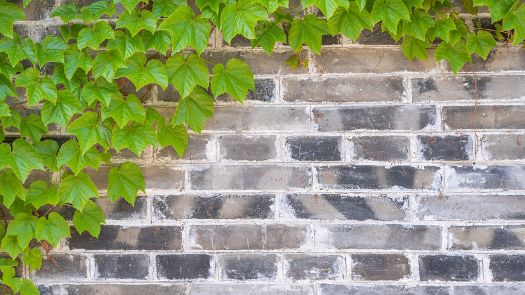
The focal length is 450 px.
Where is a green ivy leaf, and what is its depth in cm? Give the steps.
Pixel: (187, 29)
Edge pixels: (168, 16), (207, 44)
Apparent span = √((207 − 168)² + (44 − 16)²) = 48 px
Real span ≈ 8.0 cm
Depth = focal length × real span / apparent span = 450 × 8.0 / 48 = 75.0 cm
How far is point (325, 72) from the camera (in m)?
0.851
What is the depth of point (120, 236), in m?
0.881
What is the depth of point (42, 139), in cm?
88.1
